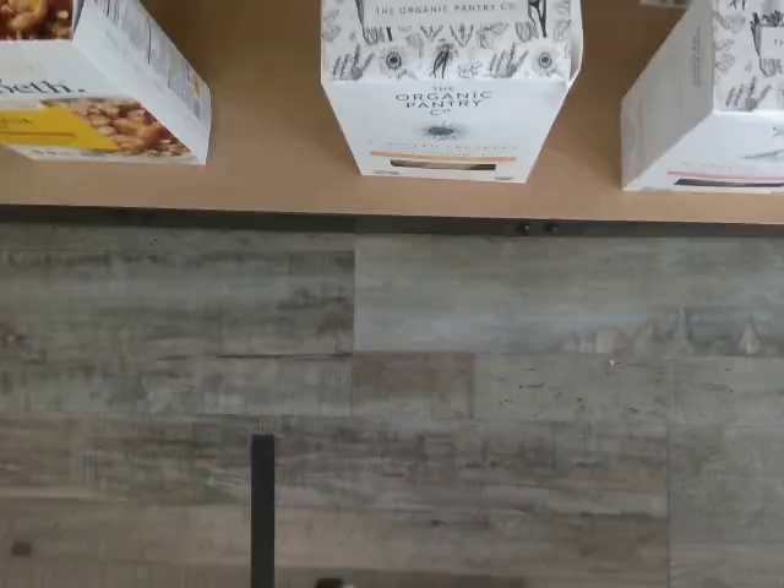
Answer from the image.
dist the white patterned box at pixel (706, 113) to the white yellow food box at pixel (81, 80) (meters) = 0.31
